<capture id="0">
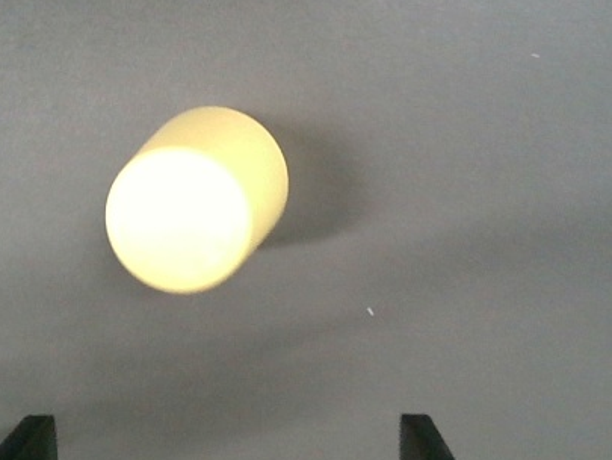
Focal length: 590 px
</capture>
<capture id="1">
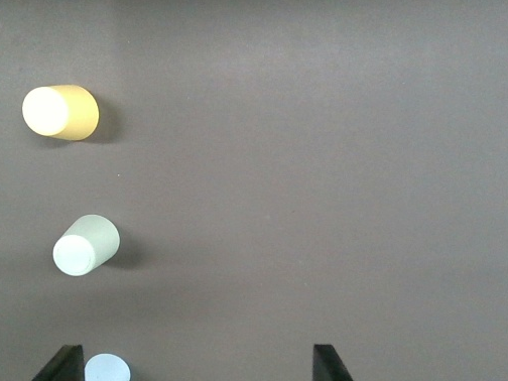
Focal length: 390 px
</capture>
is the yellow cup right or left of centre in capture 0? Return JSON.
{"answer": "left"}
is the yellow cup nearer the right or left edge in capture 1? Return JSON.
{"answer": "left"}
